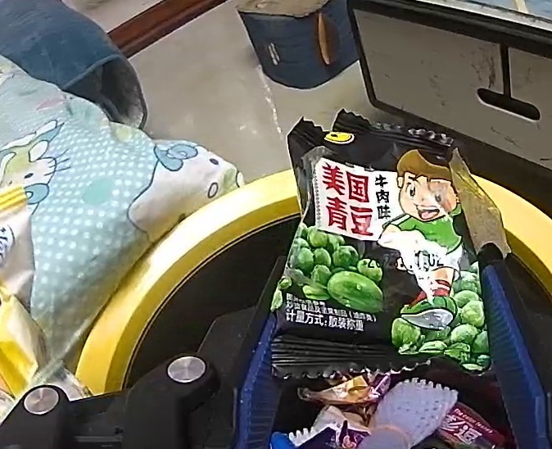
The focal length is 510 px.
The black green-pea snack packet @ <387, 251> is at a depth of eleven centimetres.
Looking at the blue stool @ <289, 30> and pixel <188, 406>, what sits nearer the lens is pixel <188, 406>.
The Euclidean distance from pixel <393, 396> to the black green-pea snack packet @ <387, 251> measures thirty-two centimetres.
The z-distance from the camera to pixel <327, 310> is ten centimetres.
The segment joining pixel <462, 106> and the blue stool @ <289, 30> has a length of sixty-three centimetres.
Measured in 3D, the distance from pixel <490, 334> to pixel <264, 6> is one hundred twenty-nine centimetres.
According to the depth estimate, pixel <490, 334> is ten centimetres from the camera.
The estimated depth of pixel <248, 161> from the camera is one hundred twenty-one centimetres.
